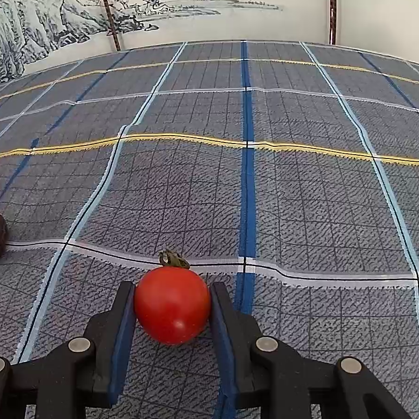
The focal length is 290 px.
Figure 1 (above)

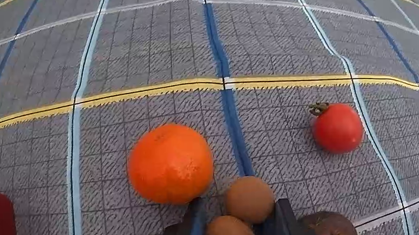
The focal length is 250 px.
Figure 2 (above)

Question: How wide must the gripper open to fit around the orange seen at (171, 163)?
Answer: 41 mm.

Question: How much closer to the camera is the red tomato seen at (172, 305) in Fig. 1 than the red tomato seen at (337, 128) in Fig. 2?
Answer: 34 mm.

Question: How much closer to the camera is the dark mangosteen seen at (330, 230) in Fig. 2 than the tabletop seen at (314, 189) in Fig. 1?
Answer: 62 mm.

